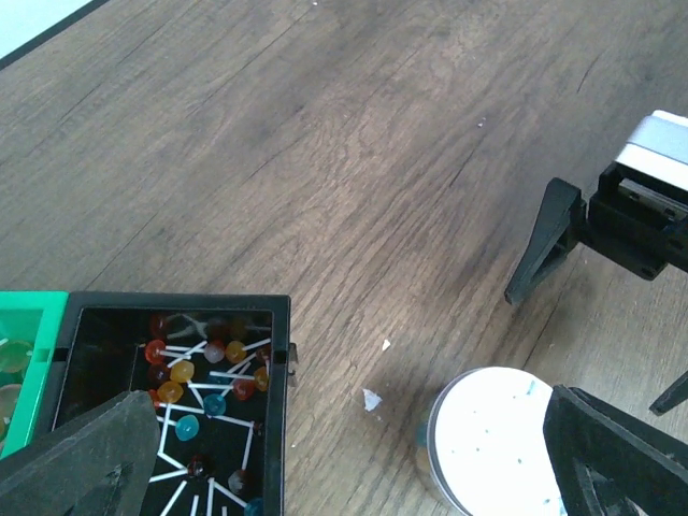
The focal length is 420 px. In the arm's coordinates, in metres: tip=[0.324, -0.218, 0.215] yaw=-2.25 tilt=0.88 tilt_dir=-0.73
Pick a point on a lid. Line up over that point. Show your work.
Lid: at (492, 459)
Spot straight below the gripper: (331, 447)
Gap right in the picture ≈ 0.084 m
Gap up in the picture ≈ -0.008 m
Picture right, in the arm's axes = (cos(yaw), sin(yaw)) = (cos(-2.25), sin(-2.25)) = (-0.628, -0.778)
Picture up, in the arm's axes = (-sin(yaw), cos(yaw)) = (0.778, -0.628)
Move = gap right * picture right + gap up * picture up = 0.084 * (-0.628, -0.778) + (-0.008) * (0.778, -0.628) = (-0.059, -0.060) m
New position = tip + move = (0.324, -0.218) + (-0.059, -0.060) = (0.265, -0.278) m
Length of the move = sqrt((-0.059)^2 + (-0.060)^2) = 0.084 m
Lined up before the move (within 0.02 m)? 0.084 >= 0.02, so no
